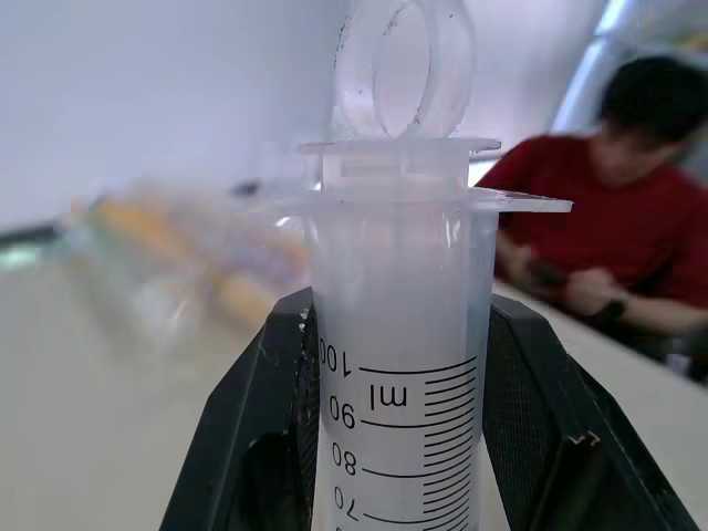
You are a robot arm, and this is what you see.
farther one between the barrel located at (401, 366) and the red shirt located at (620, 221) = the red shirt
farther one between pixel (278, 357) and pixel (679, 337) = pixel (679, 337)
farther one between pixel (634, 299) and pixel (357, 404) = pixel (634, 299)
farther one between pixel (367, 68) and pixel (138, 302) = pixel (138, 302)
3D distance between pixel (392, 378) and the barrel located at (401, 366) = 3 millimeters
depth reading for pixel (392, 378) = 79 millimeters
